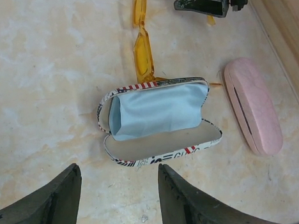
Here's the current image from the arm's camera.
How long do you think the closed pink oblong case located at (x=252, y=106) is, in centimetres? Somewhere around 15.3 cm.
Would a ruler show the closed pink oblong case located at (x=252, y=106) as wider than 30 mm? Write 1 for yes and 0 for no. 1
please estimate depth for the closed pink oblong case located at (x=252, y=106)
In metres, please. It's 0.366 m away.
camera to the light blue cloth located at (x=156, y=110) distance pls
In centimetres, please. The depth is 31.5 cm.
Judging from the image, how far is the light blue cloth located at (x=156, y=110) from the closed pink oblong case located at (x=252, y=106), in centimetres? approx 15.9 cm
